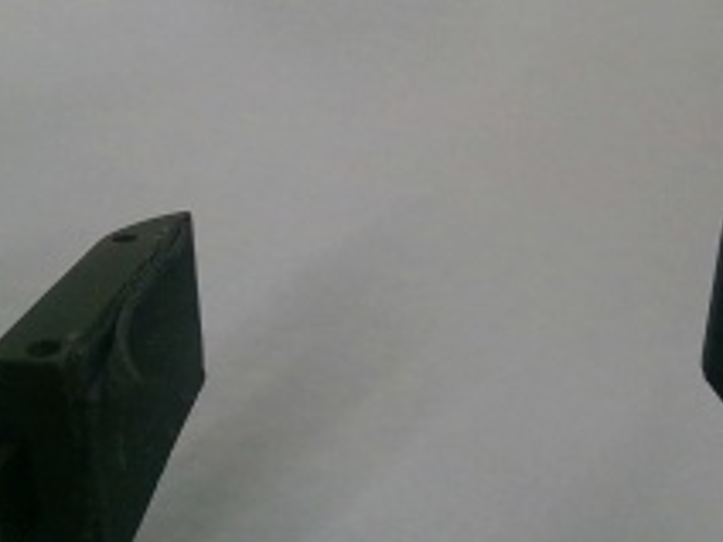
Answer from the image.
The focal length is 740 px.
<question>Compute the depth of the spot at <155, 213> in camera coordinates. (Unit: inches)</question>
<answer>The spot at <155, 213> has a depth from the camera of 6.4 inches.</answer>
<question>Could you tell me how far apart the spot at <155, 213> and the spot at <387, 403> really are, in inches?</question>
<answer>Between the spot at <155, 213> and the spot at <387, 403>, the distance is 2.6 inches.</answer>
<question>Tell me if the spot at <676, 410> is nearer to the camera than 10 inches.</question>
<answer>yes</answer>
<question>Let me know the depth of the spot at <387, 403>. (Unit: inches)</question>
<answer>The camera's distance to the spot at <387, 403> comes out to 6.2 inches.</answer>
<question>Which of the spot at <649, 202> and the spot at <434, 318> is the camera farther from?</question>
<answer>Between the spot at <649, 202> and the spot at <434, 318>, the one lying at greater depth is the spot at <649, 202>.</answer>
